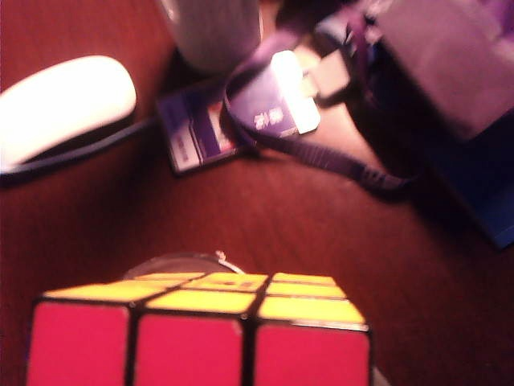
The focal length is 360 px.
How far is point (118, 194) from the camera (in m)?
0.25
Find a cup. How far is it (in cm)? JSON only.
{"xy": [217, 32], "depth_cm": 23.3}
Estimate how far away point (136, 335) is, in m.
0.06
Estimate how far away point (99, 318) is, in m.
0.06
